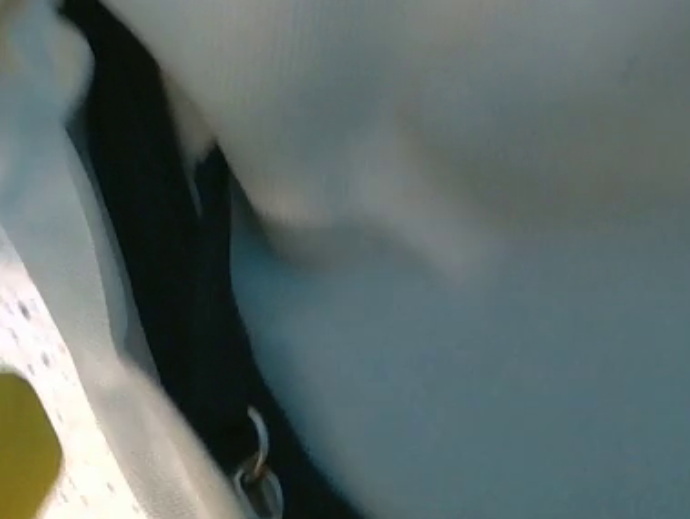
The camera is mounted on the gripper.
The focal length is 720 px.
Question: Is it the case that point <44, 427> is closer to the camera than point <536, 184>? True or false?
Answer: True.

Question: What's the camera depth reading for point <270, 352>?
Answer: Estimated at 15.9 cm.

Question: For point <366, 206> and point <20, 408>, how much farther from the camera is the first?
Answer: 7.1 cm behind.

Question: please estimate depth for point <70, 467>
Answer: Maybe 21.3 cm.

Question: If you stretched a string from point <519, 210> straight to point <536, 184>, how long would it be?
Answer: I get 0.6 cm.

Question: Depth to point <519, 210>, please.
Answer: 14.4 cm from the camera.

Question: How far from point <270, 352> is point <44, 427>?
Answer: Approximately 7.7 cm.

